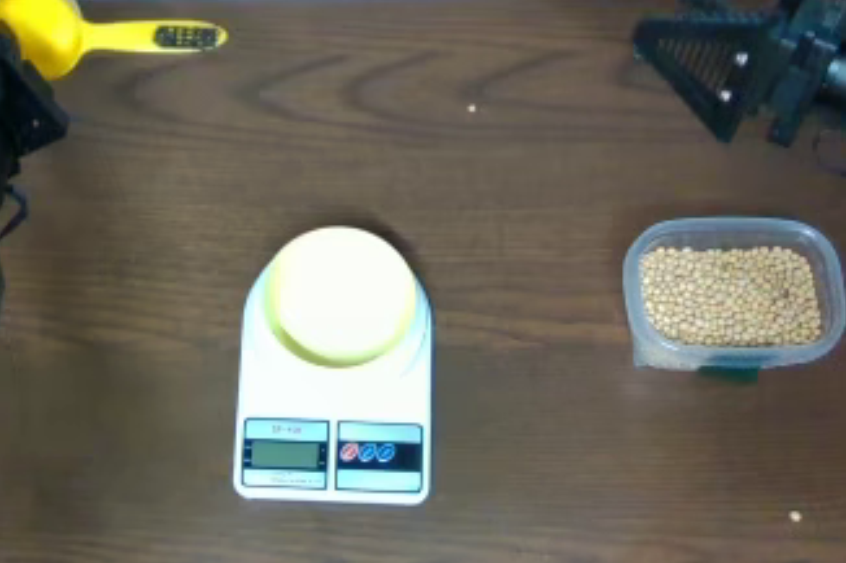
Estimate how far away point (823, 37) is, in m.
0.613
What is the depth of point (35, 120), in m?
0.722
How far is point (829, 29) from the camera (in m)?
0.613
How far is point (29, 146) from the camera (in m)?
0.738
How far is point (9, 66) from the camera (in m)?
0.693
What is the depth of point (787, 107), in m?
0.661
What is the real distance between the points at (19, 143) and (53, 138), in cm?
2.2
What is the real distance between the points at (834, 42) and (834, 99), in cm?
4.4
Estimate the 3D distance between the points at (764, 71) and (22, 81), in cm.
41.2
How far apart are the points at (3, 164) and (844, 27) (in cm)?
47.0
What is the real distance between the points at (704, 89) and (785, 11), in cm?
10.8
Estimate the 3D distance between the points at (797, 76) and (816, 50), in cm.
6.1
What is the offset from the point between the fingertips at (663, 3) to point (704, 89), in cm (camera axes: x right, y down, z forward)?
1.0, 6.1, -3.9
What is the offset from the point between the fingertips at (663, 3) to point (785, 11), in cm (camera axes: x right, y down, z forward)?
7.8, -0.1, 1.6
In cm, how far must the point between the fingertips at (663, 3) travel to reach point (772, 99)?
8.5
